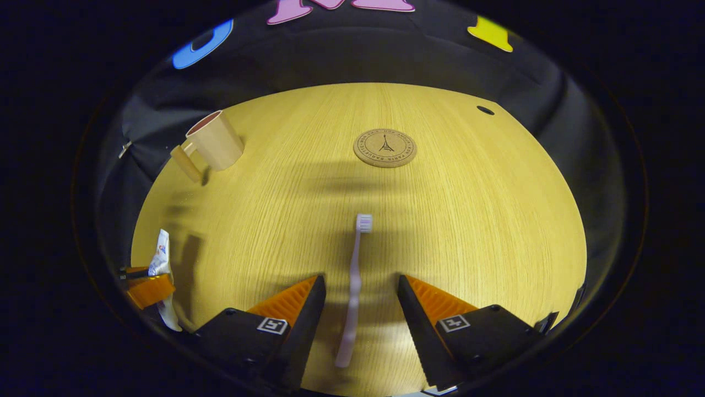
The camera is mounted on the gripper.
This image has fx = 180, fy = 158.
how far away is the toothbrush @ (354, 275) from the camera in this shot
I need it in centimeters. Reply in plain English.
Relative to the camera, the toothbrush @ (354, 275) sits at a depth of 15.6 cm.
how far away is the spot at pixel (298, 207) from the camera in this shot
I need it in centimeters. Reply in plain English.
Relative to the camera, the spot at pixel (298, 207) sits at a depth of 20.5 cm.
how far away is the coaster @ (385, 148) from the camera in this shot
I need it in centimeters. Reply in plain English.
Relative to the camera, the coaster @ (385, 148) sits at a depth of 24.6 cm.
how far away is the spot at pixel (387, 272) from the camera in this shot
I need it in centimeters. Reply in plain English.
Relative to the camera, the spot at pixel (387, 272) sits at a depth of 15.7 cm.
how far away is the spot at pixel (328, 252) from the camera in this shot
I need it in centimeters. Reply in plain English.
Relative to the camera, the spot at pixel (328, 252) sits at a depth of 17.3 cm.
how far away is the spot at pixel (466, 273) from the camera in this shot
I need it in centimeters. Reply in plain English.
Relative to the camera, the spot at pixel (466, 273) sits at a depth of 14.4 cm.
